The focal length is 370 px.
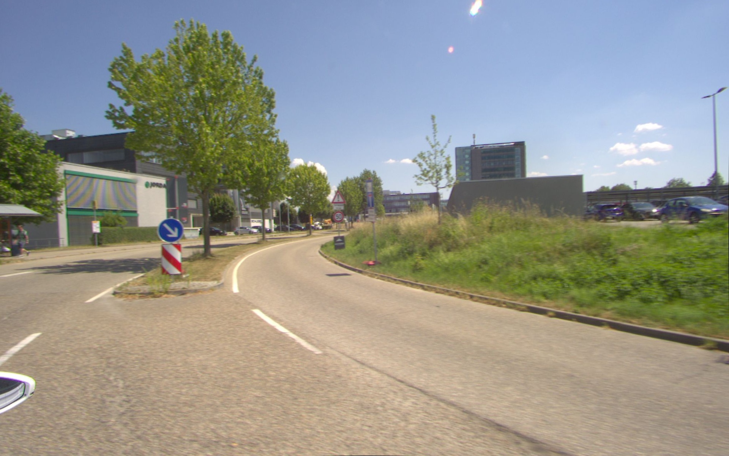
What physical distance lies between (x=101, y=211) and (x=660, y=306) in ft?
136

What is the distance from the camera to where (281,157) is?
30523 mm

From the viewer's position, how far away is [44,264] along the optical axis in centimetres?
1593

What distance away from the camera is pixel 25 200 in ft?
75.8

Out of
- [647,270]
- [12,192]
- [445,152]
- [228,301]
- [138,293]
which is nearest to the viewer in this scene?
[647,270]

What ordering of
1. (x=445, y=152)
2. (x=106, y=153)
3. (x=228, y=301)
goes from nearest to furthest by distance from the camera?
(x=228, y=301), (x=445, y=152), (x=106, y=153)

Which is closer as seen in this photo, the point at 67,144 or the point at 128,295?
the point at 128,295

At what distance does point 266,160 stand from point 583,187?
71.4ft

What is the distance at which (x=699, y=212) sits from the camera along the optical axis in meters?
19.1

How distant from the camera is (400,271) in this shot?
37.3 ft

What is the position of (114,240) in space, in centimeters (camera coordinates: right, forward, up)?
(-2123, 3160, -48)

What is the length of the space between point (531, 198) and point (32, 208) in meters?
26.9

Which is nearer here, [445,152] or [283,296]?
[283,296]

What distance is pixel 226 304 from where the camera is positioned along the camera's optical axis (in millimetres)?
7644

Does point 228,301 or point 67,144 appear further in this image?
point 67,144

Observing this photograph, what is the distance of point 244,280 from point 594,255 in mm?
9234

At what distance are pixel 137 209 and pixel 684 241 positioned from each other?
43623mm

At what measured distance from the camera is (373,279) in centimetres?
1131

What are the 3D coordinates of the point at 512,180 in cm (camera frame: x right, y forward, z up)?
(669, 1687, 237)

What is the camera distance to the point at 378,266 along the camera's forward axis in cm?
1250

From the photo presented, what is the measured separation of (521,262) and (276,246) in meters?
23.1

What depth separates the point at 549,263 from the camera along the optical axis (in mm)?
8388

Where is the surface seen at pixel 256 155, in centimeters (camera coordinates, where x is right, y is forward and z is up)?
(-930, 3209, 654)
